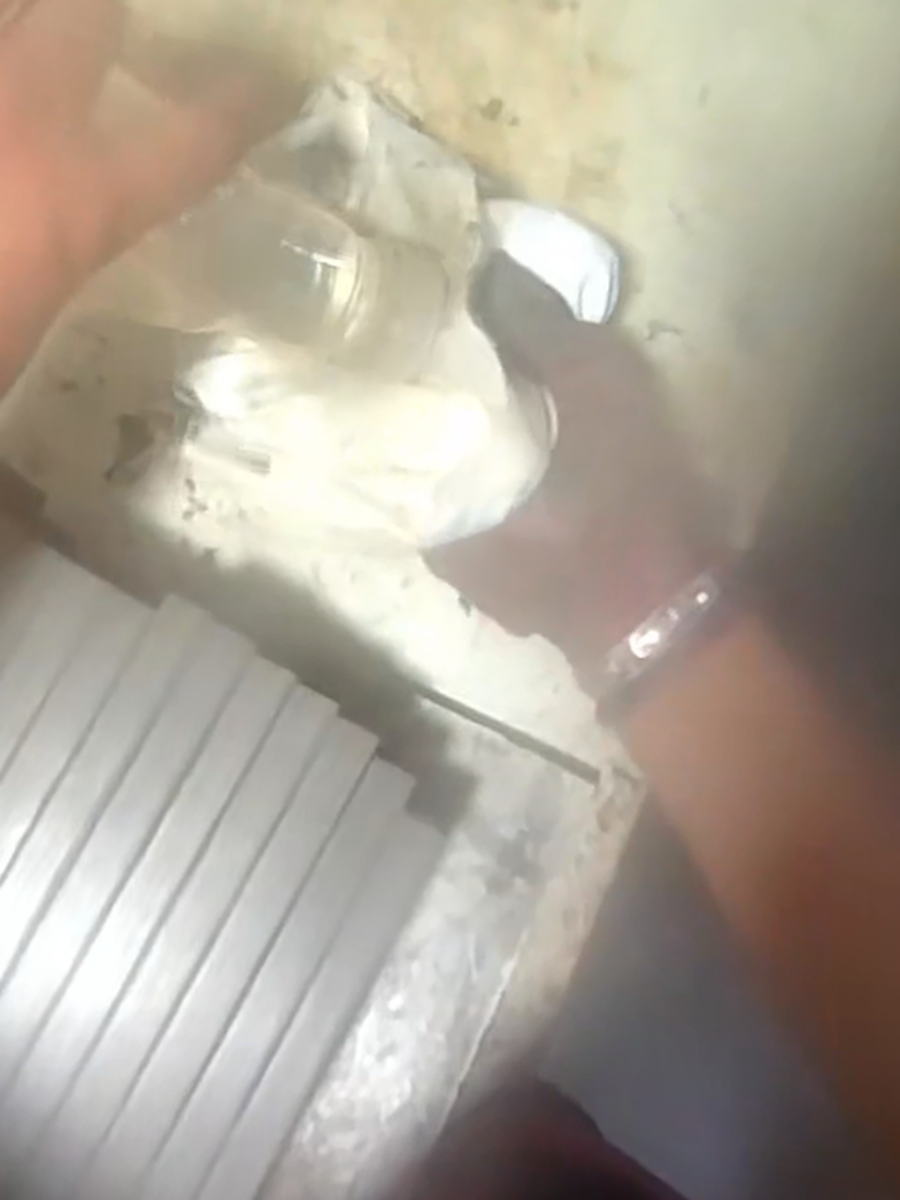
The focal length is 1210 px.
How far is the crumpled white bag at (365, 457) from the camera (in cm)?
38.0
